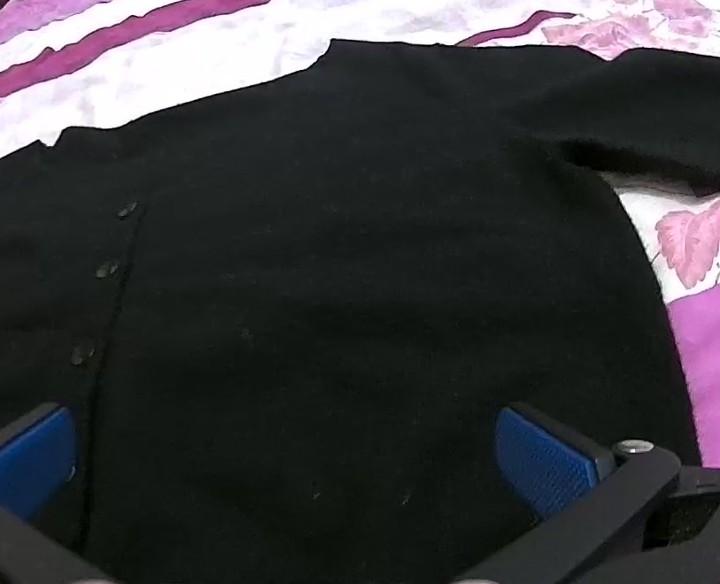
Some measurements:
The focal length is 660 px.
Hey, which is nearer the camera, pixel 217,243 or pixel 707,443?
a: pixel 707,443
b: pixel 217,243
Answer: a: pixel 707,443
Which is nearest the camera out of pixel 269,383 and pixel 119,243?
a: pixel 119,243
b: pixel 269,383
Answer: b: pixel 269,383
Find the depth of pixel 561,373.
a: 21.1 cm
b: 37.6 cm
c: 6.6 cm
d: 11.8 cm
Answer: a: 21.1 cm
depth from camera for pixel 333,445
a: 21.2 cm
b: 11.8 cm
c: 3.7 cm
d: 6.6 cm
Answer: a: 21.2 cm
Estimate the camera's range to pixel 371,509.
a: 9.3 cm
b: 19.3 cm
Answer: b: 19.3 cm
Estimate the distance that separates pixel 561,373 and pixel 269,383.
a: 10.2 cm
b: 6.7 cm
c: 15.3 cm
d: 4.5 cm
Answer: a: 10.2 cm
